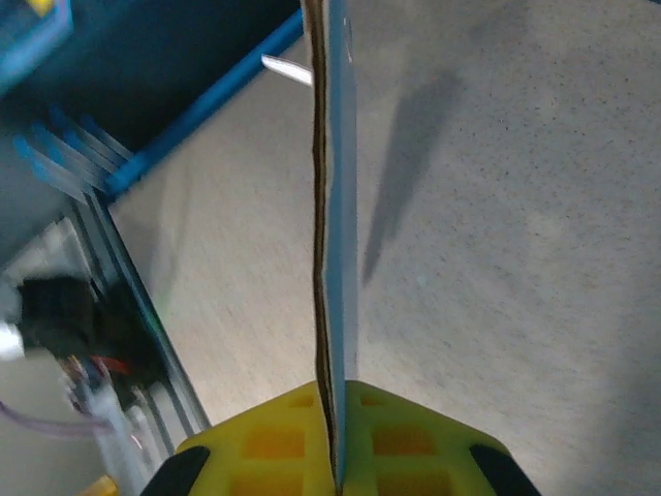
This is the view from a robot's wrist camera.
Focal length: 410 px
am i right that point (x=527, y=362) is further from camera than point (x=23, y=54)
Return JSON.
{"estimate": false}

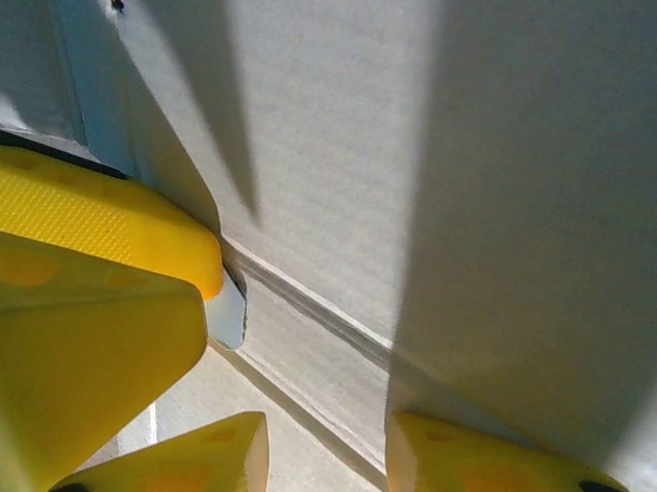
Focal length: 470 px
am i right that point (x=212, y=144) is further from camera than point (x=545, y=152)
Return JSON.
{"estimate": true}

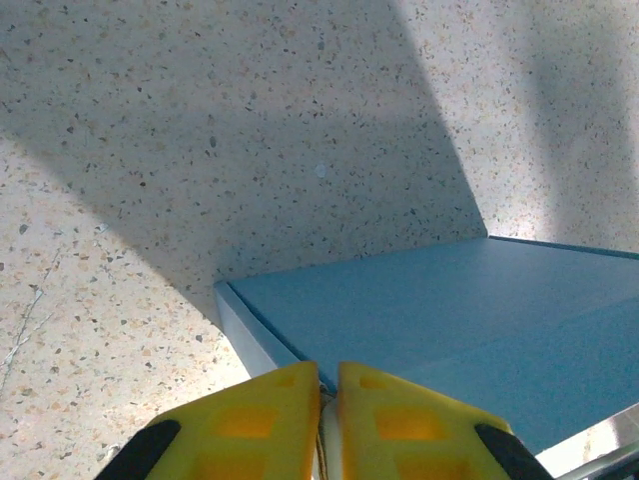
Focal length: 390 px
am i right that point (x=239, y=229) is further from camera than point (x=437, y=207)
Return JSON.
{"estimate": false}

